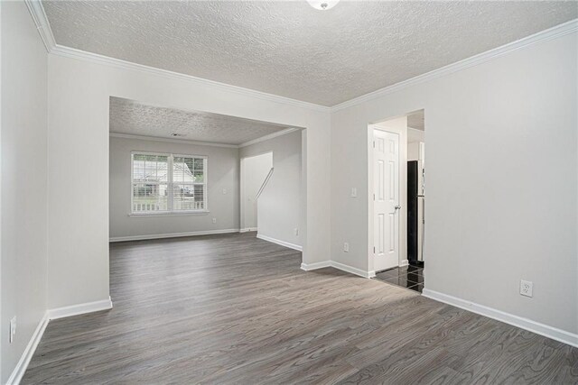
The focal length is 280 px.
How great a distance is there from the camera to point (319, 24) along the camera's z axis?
84.8 inches

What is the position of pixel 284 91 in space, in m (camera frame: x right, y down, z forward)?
(-0.05, -1.29, 3.62)

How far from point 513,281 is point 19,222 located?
377 cm

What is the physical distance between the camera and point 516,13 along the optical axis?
6.63 feet

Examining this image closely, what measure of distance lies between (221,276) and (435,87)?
11.3 ft

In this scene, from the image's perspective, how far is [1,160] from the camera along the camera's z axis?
1481 millimetres

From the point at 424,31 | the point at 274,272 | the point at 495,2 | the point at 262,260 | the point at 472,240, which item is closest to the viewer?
the point at 495,2

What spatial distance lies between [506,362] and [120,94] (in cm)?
390

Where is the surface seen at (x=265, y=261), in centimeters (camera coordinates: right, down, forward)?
(-39, 114, 462)

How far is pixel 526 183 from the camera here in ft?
7.80

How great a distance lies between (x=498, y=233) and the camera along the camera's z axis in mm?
2549

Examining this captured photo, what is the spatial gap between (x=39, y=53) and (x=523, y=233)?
419cm

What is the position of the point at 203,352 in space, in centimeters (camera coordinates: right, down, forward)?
(-62, 116, 205)

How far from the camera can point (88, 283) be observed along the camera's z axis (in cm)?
267

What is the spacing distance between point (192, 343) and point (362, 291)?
1.93 metres

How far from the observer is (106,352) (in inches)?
80.2

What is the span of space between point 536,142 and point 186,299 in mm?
3554

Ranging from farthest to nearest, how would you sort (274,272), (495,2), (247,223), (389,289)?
1. (247,223)
2. (274,272)
3. (389,289)
4. (495,2)

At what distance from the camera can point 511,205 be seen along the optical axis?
8.08ft

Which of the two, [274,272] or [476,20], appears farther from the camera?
[274,272]

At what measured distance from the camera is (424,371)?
183 centimetres

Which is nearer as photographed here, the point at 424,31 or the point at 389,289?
the point at 424,31
